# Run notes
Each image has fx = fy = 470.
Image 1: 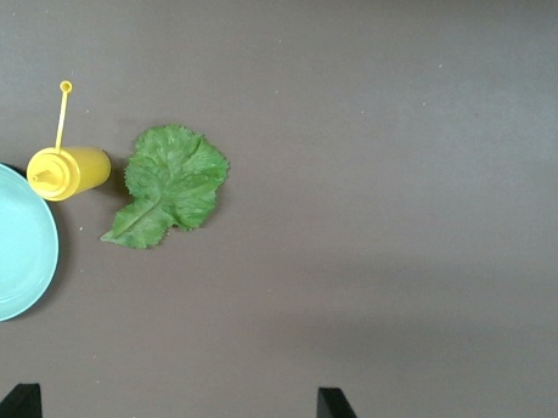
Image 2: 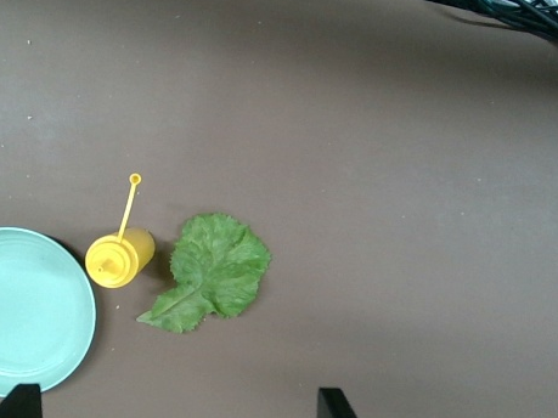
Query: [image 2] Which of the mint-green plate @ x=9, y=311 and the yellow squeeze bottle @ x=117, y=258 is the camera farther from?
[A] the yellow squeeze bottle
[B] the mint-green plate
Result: B
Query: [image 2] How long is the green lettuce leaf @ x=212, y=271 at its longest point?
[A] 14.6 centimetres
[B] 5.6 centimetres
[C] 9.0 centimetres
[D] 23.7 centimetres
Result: A
